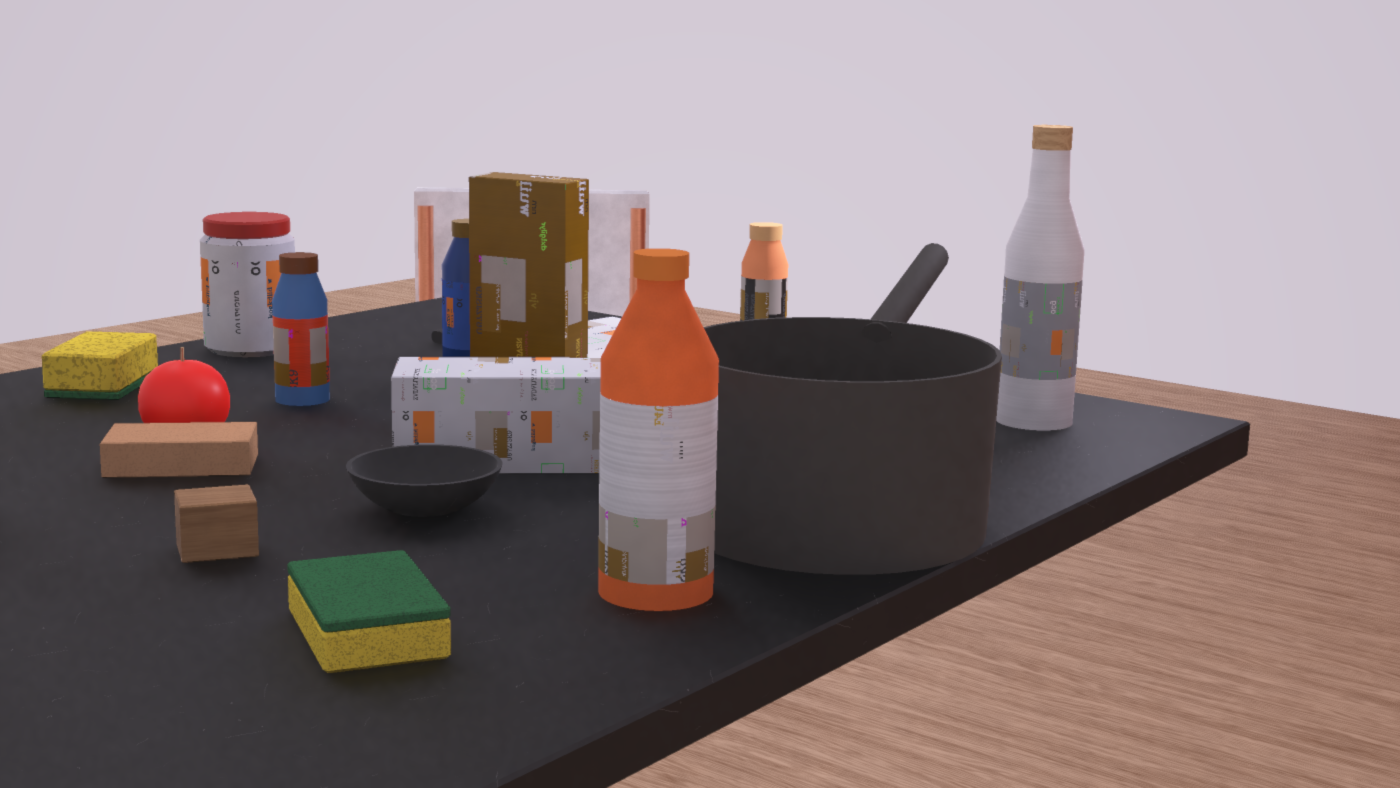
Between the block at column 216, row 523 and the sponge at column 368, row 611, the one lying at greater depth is the block.
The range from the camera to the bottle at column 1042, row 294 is 137 centimetres.
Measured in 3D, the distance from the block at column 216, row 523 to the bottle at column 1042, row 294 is 65 centimetres.
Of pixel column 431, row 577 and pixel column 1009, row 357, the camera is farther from pixel column 1009, row 357.
